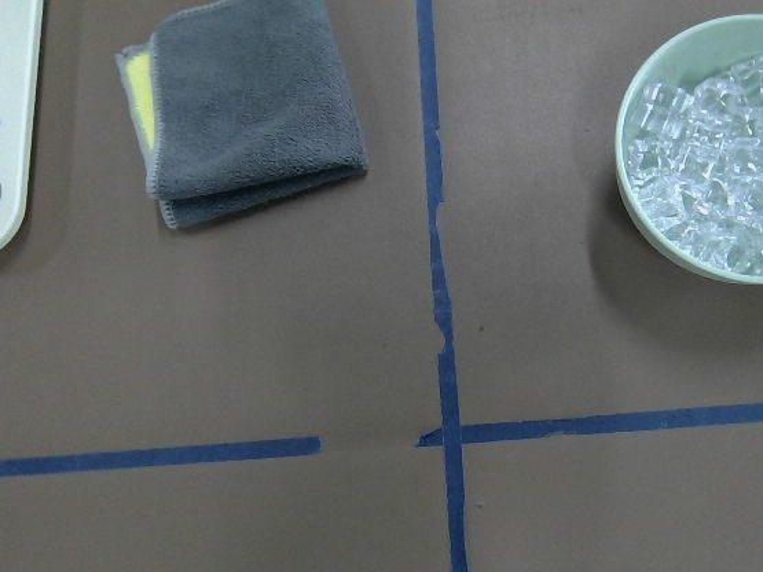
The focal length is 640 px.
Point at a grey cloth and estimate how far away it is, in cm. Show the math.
Position in the image: (257, 127)
Edge pixels: (156, 128), (344, 71)
Span in pixels = sqrt((344 - 156)^2 + (128 - 71)^2) = 196 px
True span ≈ 11.4 cm
Distance = focal length * true span / span in pixels = 640 * 11.4 / 196 = 37.2 cm
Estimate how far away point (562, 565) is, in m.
0.33
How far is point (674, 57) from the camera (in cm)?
31.9
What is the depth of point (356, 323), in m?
0.36
